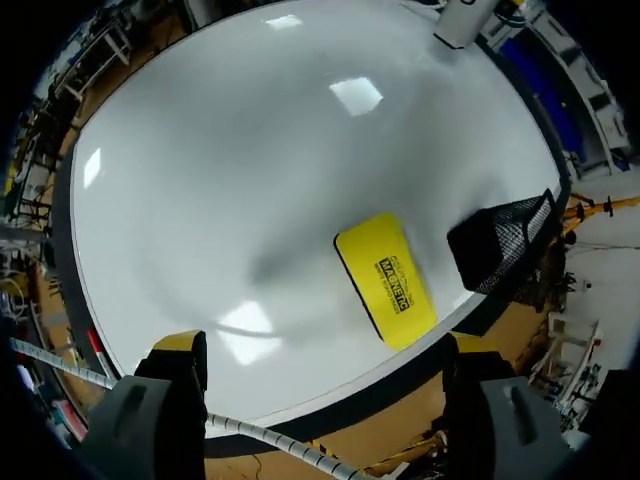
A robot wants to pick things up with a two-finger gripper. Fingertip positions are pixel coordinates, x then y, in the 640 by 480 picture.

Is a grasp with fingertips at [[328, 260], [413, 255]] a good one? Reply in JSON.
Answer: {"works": true}

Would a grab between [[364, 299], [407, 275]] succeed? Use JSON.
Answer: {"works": false, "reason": "too_narrow"}

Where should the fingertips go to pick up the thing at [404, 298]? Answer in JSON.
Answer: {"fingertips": [[348, 304], [417, 262]]}

